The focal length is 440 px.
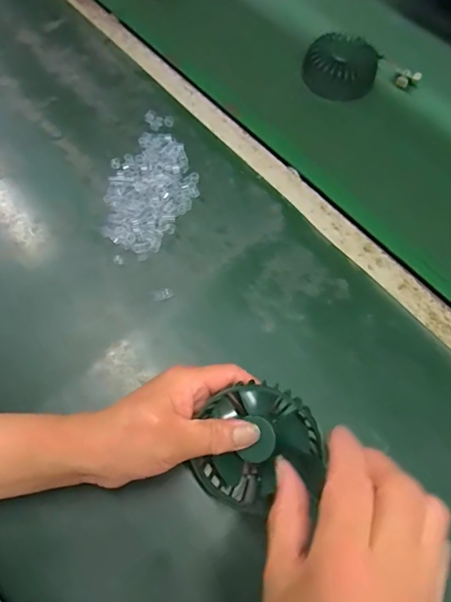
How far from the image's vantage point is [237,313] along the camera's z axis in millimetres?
408

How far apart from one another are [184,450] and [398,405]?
0.644ft

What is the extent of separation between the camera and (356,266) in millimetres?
432

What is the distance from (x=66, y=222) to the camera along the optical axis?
1.434 feet

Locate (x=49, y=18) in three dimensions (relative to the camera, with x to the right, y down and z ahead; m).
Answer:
(-0.223, -0.357, 0.557)

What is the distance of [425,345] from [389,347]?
3.3 cm

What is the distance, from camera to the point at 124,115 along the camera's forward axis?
0.49 metres

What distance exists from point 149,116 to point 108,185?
0.332 feet

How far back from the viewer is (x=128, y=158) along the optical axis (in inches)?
18.35

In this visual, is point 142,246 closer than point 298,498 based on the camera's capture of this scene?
No

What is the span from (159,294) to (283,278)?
118mm

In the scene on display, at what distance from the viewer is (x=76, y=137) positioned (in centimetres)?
48.3

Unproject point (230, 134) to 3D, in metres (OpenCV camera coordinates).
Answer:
(0.006, -0.187, 0.495)

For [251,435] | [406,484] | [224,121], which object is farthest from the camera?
[224,121]

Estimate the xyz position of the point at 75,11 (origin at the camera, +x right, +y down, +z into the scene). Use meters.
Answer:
(-0.192, -0.371, 0.563)

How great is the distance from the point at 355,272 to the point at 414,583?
0.28m

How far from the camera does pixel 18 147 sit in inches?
18.74

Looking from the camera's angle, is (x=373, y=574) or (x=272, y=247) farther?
(x=272, y=247)

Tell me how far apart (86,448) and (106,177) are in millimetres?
285

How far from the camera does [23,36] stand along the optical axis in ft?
1.77

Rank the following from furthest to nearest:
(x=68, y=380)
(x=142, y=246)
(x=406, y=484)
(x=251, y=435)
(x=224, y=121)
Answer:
(x=224, y=121) → (x=142, y=246) → (x=68, y=380) → (x=251, y=435) → (x=406, y=484)

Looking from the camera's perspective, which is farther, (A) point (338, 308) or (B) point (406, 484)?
(A) point (338, 308)

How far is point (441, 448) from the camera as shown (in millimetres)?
362
